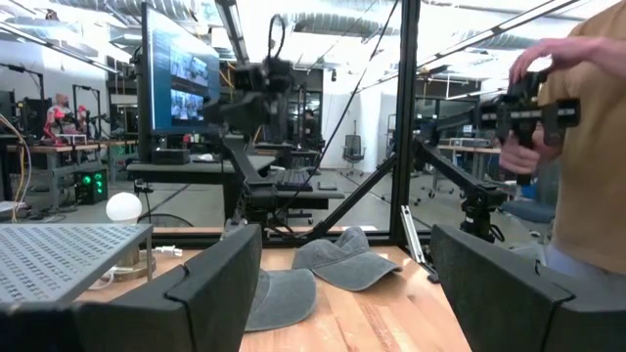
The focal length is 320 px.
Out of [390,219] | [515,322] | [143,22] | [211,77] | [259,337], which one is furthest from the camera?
[211,77]

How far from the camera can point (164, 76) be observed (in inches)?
45.64

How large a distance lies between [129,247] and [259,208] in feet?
1.330

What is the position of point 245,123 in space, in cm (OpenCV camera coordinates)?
(-12.6, -10.1, 57.6)

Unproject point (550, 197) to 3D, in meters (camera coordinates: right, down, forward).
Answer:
(2.181, 0.165, 2.913)

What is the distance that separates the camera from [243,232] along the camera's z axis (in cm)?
9.8

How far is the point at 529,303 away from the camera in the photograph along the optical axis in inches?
2.49

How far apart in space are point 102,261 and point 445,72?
19.170 ft

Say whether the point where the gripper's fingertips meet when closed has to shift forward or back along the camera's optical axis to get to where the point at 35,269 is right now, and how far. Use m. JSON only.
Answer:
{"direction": "forward", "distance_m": 0.186}

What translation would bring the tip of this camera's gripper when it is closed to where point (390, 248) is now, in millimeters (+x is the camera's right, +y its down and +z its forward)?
(177, 154, 677)

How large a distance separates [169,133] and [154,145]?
0.295 feet

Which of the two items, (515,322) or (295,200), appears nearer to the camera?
(515,322)

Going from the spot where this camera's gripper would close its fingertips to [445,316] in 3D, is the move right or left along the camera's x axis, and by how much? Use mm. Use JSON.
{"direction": "right", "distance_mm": 195}

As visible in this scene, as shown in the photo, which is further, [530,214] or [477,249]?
[530,214]

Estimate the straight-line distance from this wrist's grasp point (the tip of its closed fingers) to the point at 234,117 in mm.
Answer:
500

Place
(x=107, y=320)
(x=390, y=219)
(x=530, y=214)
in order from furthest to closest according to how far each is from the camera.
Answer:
(x=530, y=214) → (x=390, y=219) → (x=107, y=320)

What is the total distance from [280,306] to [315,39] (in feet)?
17.325

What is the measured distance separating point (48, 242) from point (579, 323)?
0.470m

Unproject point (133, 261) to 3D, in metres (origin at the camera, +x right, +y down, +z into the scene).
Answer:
(-0.347, 0.157, 0.599)

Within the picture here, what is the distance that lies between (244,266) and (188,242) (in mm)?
723

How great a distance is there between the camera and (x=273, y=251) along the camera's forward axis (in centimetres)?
74.1

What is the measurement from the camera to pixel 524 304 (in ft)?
0.212

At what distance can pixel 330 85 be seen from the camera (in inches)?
208.40

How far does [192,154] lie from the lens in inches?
57.39

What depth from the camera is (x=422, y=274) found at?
64.9cm

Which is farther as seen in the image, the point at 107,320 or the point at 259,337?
the point at 259,337

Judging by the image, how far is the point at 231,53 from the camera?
17.485 ft
